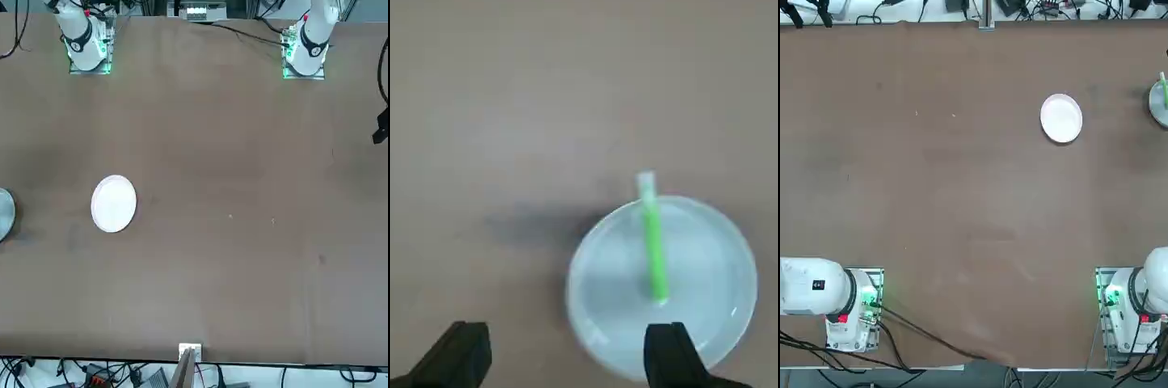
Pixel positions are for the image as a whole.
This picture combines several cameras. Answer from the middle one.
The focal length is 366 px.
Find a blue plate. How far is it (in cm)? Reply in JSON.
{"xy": [707, 312], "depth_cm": 37.0}
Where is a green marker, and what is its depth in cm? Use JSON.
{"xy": [652, 241], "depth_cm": 36.1}
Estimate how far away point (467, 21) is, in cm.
34.7
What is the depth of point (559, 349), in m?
0.376
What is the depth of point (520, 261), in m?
0.368
